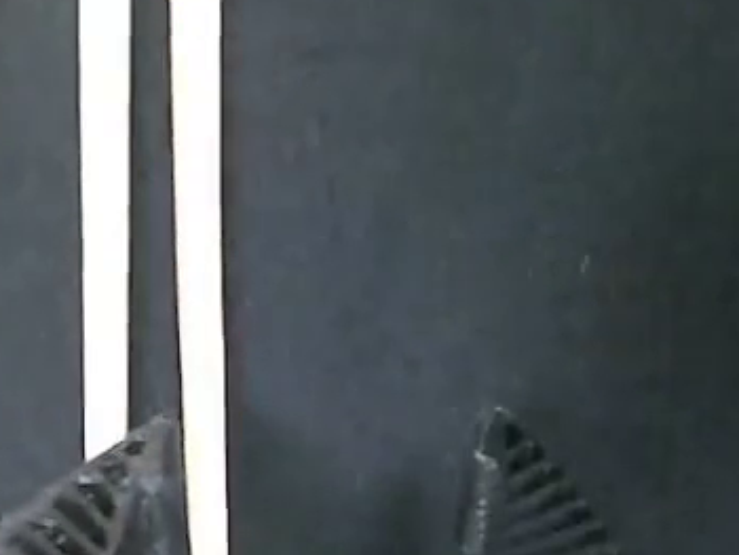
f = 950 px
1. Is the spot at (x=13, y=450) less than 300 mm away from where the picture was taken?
Yes
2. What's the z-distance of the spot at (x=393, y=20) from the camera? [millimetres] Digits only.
134
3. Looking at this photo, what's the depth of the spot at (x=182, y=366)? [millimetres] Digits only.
138
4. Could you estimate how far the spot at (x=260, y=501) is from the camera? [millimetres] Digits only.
145
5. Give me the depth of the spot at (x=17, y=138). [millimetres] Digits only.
128
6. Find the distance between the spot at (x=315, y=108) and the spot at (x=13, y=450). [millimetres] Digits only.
67
